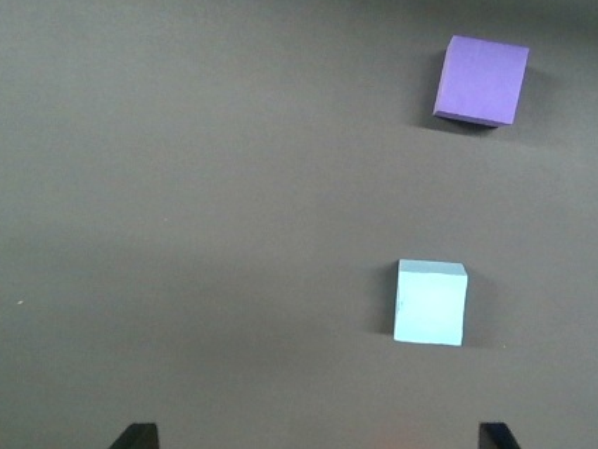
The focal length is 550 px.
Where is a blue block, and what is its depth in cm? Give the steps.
Location: (429, 286)
Endpoints: (397, 300), (463, 305)
Apparent span = √((463 - 397)² + (305 - 300)²) = 66 px
True span ≈ 5.7 cm
Depth = focal length × true span / apparent span = 550 × 5.7 / 66 = 47.5 cm
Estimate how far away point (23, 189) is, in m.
0.553
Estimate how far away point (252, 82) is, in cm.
51.6
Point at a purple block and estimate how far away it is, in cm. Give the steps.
Location: (483, 75)
Endpoints: (473, 121), (488, 41)
Apparent span = √((488 - 473)² + (121 - 41)²) = 81 px
True span ≈ 6.5 cm
Depth = focal length × true span / apparent span = 550 × 6.5 / 81 = 44.1 cm
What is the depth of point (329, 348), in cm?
55.0
